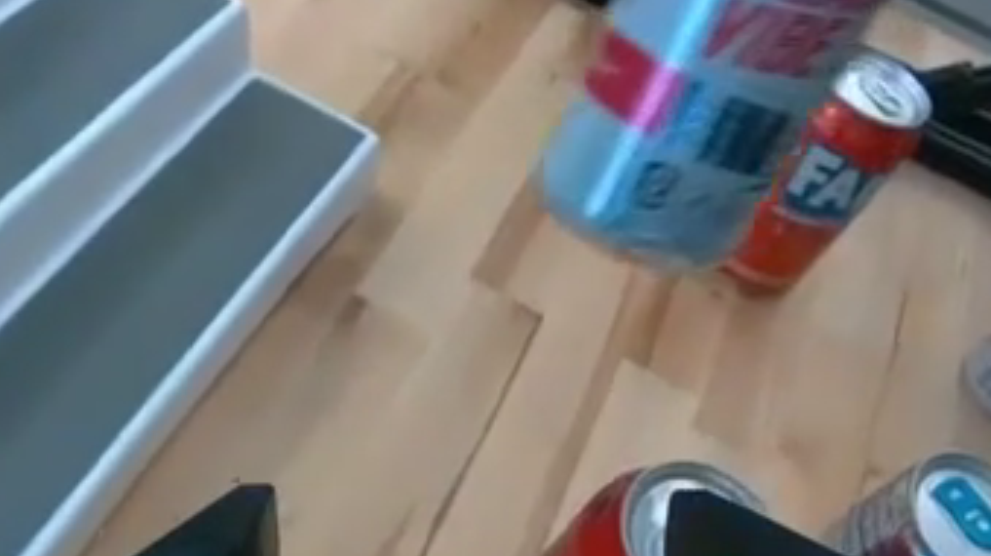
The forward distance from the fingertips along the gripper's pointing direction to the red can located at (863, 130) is 34 centimetres.
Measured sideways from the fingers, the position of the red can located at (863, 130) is 21 centimetres right.
